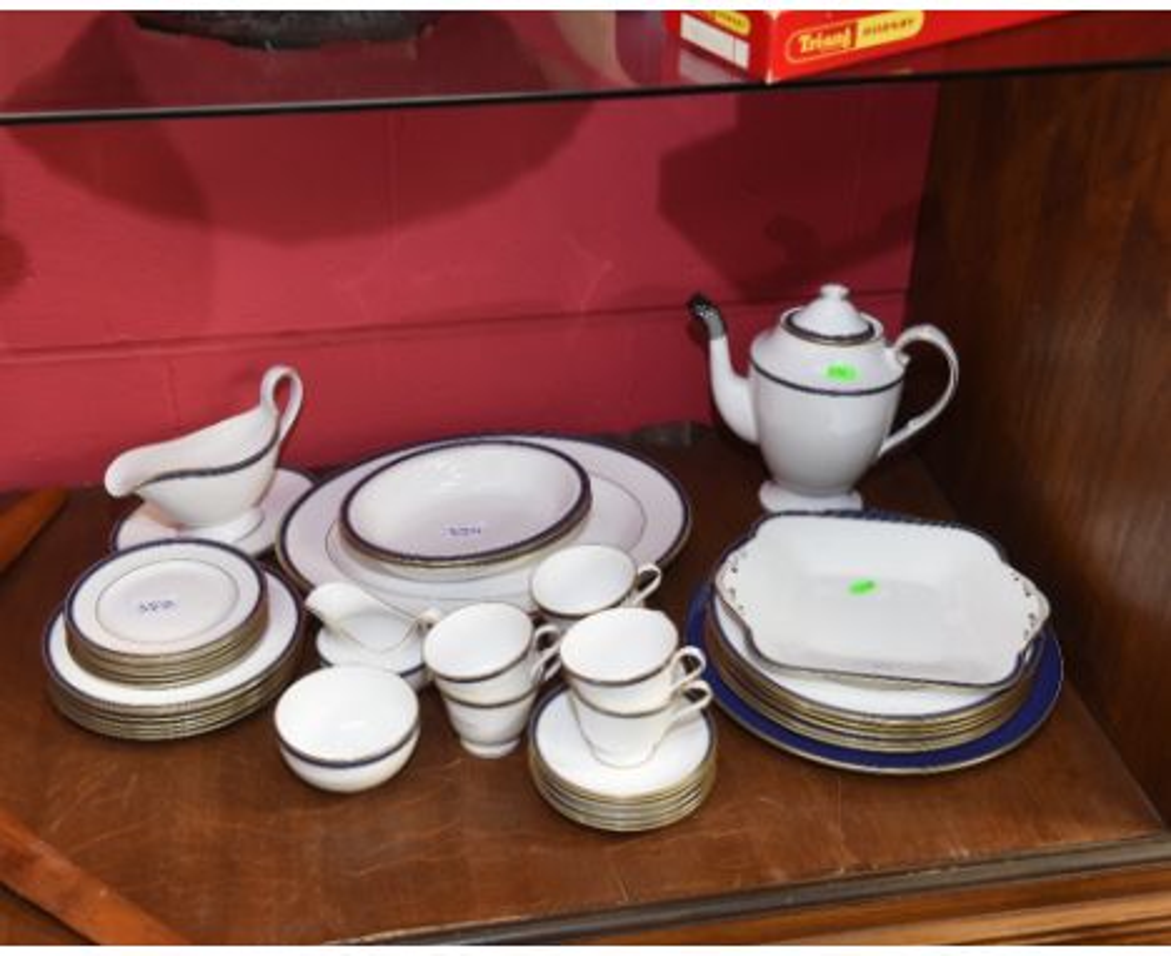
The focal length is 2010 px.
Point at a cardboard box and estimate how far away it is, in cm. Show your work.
Location: (829, 36)
Edges: (669, 31), (1049, 16)
Apparent span = sqrt((1049 - 669)**2 + (31 - 16)**2) = 380 px
Real span ~ 27.8 cm
Distance from the camera = focal length * real span / apparent span = 2010 * 27.8 / 380 = 147.0 cm
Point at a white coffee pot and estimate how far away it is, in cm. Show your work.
Location: (819, 396)
Edges: (716, 401), (954, 389)
Apparent span = sqrt((954 - 716)**2 + (401 - 389)**2) = 238 px
Real span ~ 21.0 cm
Distance from the camera = focal length * real span / apparent span = 2010 * 21.0 / 238 = 177.4 cm
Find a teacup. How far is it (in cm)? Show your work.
Location: (629, 659)
Edges: (561, 654), (706, 664)
Apparent span = sqrt((706 - 561)**2 + (664 - 654)**2) = 145 px
Real span ~ 11.5 cm
Distance from the camera = focal length * real span / apparent span = 2010 * 11.5 / 145 = 159.4 cm
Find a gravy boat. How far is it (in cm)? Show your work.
Location: (213, 466)
Edges: (116, 496), (299, 411)
Apparent span = sqrt((299 - 116)**2 + (496 - 411)**2) = 202 px
Real span ~ 18.0 cm
Distance from the camera = focal length * real span / apparent span = 2010 * 18.0 / 202 = 179.1 cm
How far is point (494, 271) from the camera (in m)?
1.883
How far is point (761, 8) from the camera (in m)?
1.445
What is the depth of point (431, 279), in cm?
187.5
